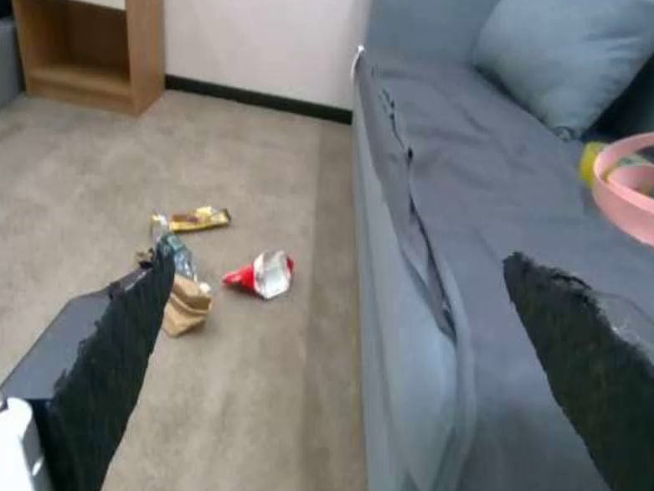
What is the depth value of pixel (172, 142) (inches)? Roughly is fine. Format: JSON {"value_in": 56}
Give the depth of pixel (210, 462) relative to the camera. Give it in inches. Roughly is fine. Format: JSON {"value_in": 24}
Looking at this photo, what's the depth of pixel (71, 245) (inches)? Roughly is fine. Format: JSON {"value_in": 36}
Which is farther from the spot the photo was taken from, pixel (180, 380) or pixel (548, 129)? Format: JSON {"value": "pixel (548, 129)"}
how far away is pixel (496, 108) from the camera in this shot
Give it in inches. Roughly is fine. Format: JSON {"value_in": 41}
